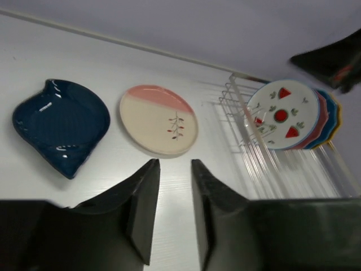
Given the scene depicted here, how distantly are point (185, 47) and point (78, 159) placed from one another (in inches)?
21.65

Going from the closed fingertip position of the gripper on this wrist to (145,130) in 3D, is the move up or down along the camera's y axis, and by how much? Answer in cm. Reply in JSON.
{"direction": "up", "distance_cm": 3.5}

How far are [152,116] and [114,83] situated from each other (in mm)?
125

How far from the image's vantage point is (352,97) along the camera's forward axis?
762 millimetres

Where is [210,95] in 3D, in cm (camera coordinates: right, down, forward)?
(9.2, -13.9, 70.7)

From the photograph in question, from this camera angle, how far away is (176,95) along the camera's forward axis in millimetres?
606

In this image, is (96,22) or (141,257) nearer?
(141,257)

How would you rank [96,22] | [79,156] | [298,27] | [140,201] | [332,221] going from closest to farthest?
[332,221] < [140,201] < [79,156] < [96,22] < [298,27]

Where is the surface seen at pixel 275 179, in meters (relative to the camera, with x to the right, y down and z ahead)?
(0.263, 0.116, 0.621)

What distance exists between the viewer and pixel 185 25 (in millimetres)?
686

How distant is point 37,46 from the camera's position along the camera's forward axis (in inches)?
19.47

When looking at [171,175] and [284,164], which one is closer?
[171,175]

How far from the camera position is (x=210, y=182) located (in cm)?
9.9

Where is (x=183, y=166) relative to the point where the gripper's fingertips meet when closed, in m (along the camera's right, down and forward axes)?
(0.009, 0.046, 0.351)

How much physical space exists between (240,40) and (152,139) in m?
0.529

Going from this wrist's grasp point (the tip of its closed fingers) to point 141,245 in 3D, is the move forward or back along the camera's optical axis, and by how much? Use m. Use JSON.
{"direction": "back", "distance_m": 0.059}

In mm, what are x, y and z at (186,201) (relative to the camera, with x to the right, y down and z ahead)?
(9, 129, 454)

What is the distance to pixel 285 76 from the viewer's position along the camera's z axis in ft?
3.253

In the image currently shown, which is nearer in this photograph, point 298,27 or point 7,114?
point 7,114

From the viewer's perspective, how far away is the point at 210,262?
0.067 meters

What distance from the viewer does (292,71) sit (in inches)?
38.09

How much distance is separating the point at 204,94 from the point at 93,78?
0.333 m

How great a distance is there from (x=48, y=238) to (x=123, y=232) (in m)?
0.031

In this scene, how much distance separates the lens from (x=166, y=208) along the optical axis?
0.425 meters

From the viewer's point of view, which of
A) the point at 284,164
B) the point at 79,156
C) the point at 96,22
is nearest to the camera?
the point at 79,156

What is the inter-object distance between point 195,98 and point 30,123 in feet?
1.397

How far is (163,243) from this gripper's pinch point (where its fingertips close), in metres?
0.292
